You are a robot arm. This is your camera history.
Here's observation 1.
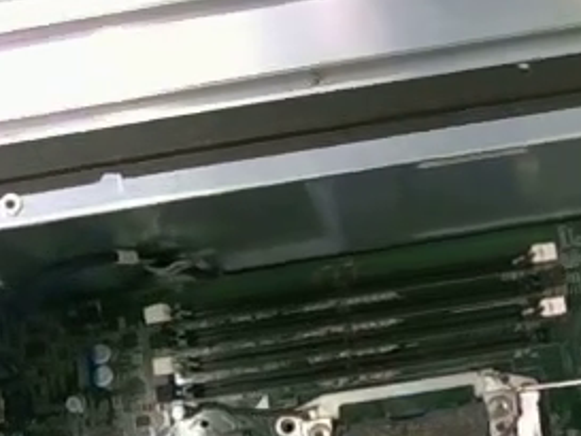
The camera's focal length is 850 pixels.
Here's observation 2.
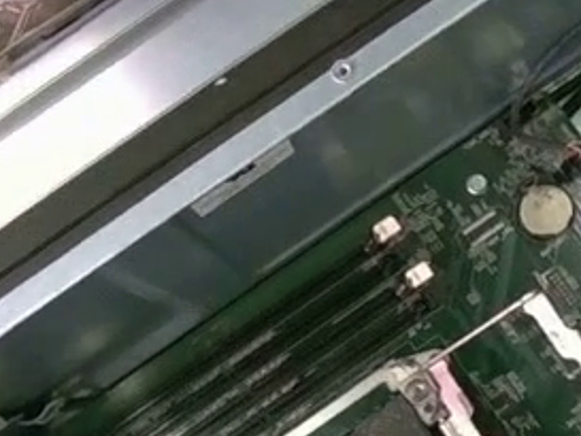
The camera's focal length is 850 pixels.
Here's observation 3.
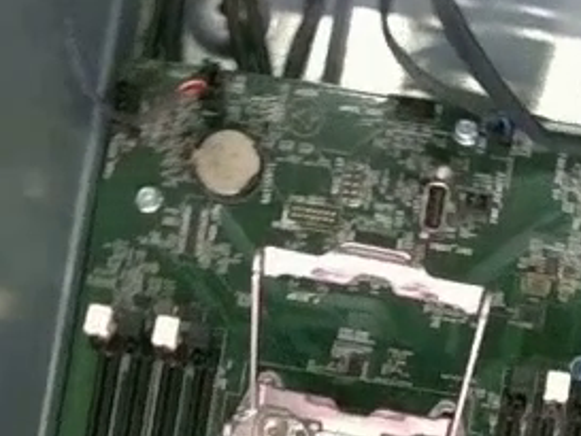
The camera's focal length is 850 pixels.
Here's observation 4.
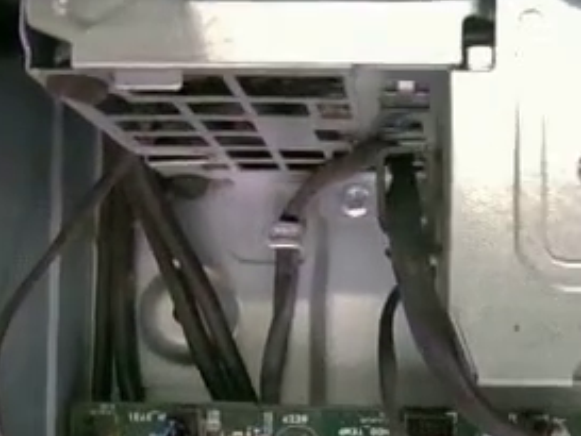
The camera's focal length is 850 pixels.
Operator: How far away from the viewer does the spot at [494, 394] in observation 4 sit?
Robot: 0.215 metres
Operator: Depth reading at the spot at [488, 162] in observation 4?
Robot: 0.139 metres
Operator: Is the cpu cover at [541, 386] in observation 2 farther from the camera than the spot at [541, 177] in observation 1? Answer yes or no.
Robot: yes
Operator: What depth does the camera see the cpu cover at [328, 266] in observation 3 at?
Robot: 0.261 metres
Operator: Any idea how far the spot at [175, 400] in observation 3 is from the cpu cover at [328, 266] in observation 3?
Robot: 0.062 metres
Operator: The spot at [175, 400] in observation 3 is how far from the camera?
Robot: 0.258 metres
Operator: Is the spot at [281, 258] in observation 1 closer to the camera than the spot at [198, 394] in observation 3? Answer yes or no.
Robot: no
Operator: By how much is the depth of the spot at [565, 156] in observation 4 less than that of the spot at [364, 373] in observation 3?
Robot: 0.118 metres
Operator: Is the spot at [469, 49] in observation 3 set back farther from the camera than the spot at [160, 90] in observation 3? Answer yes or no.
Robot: no
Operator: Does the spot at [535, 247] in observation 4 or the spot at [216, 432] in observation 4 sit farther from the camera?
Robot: the spot at [216, 432] in observation 4
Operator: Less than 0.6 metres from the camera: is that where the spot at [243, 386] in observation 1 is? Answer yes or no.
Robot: yes
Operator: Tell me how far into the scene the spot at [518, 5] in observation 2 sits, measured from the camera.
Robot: 0.208 metres
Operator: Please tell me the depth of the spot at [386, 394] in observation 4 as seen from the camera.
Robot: 0.214 metres
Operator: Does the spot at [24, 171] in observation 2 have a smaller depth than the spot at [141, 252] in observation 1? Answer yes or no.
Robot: no
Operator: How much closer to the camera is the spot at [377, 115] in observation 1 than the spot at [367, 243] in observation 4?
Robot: 0.047 metres
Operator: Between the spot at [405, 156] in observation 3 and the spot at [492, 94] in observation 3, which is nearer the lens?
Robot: the spot at [492, 94] in observation 3
